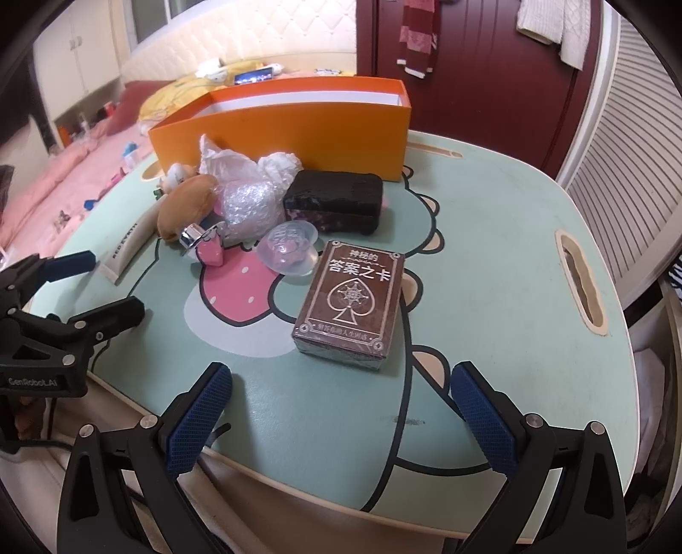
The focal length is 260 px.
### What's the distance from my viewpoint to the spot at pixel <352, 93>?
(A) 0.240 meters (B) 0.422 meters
A

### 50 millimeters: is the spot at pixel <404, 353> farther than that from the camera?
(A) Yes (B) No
A

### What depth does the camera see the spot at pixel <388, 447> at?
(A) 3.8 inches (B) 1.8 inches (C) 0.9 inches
A

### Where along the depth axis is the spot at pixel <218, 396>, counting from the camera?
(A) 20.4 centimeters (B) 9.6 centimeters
B

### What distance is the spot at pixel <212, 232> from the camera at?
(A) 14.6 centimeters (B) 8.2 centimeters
A

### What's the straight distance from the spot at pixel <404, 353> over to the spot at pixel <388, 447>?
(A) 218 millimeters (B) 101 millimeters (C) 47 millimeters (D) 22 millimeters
C

